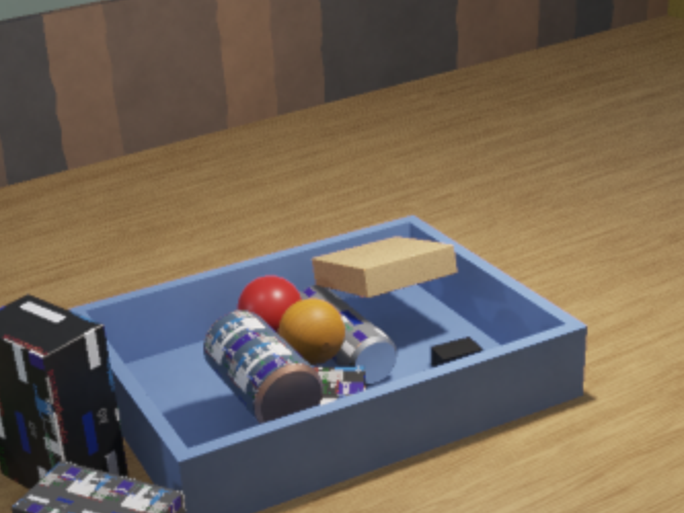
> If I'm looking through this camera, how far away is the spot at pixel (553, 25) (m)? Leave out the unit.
2.12
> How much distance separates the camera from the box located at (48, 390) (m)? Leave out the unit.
0.91
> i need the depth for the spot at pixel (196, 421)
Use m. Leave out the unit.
1.08
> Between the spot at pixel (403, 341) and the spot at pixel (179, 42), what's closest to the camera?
spot at pixel (403, 341)
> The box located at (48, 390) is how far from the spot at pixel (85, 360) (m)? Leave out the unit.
0.04
